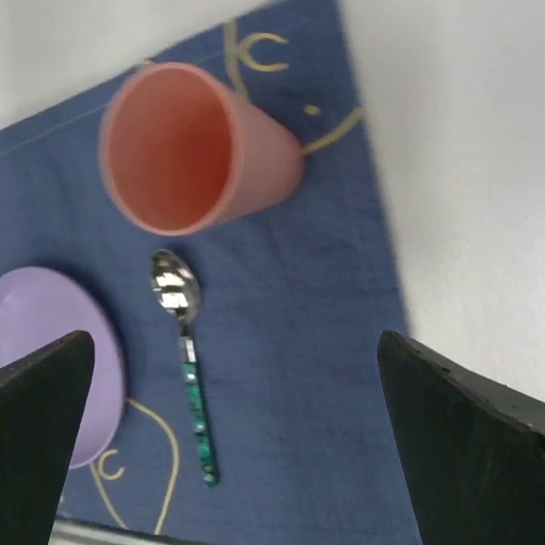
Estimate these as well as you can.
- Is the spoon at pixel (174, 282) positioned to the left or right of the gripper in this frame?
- left
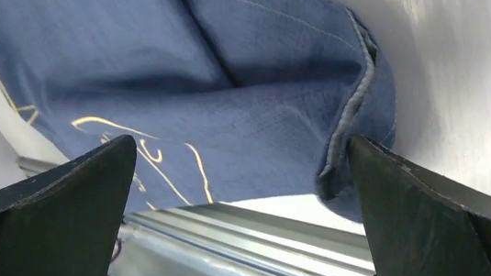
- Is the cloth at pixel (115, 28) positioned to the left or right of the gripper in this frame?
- left
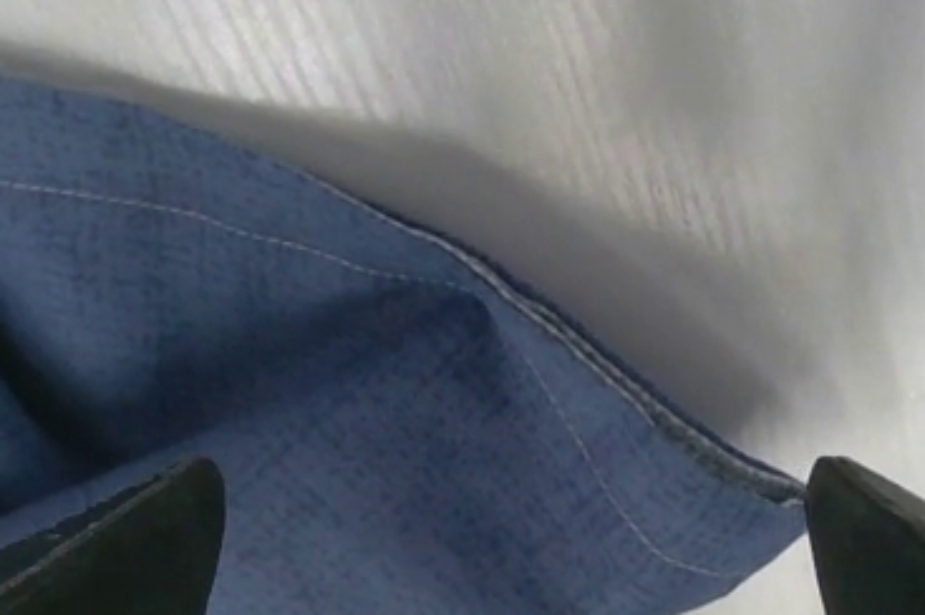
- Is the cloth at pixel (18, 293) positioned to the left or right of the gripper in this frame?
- left
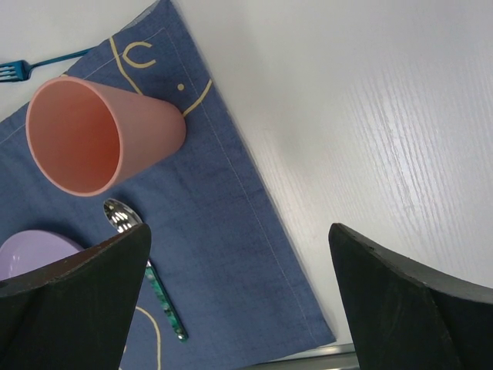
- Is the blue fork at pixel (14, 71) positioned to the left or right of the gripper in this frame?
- left
